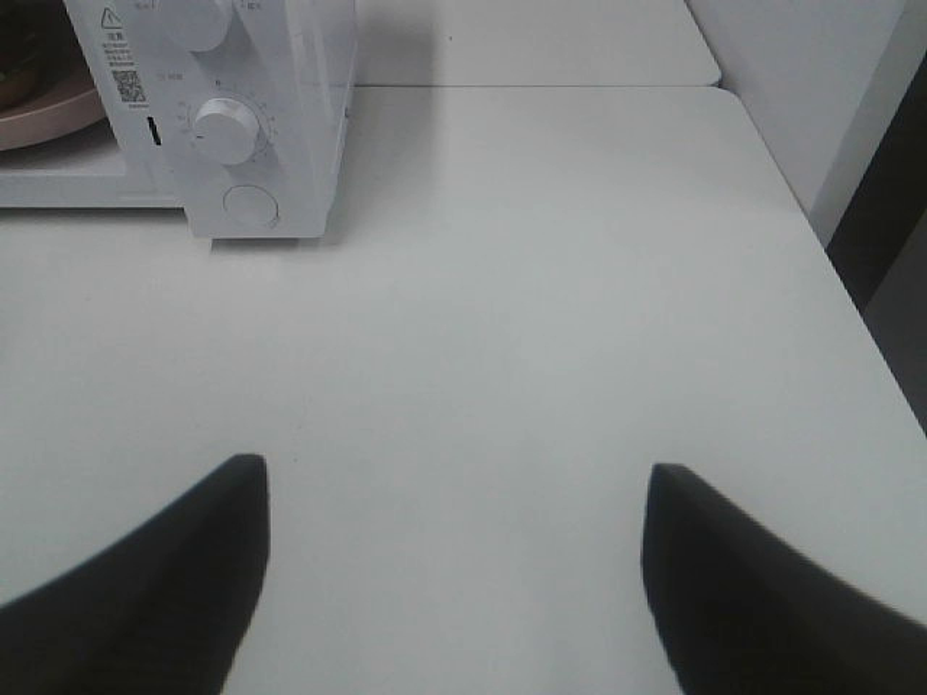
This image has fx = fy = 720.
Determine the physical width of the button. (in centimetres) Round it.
4 centimetres.
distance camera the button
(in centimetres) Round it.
49 centimetres.
